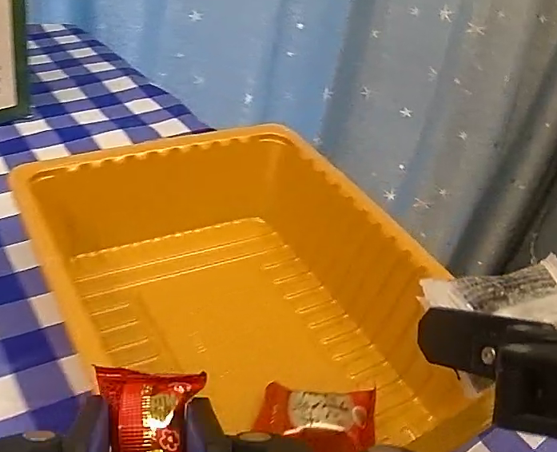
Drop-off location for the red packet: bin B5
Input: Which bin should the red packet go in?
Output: Bin B5
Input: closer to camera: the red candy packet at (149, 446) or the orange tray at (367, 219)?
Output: red candy packet
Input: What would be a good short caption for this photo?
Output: Red packets and a yellow-orange tray
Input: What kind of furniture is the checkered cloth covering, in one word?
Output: Table
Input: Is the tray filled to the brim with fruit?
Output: No, it isn't
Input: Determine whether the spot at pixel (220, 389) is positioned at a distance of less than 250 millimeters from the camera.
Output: No
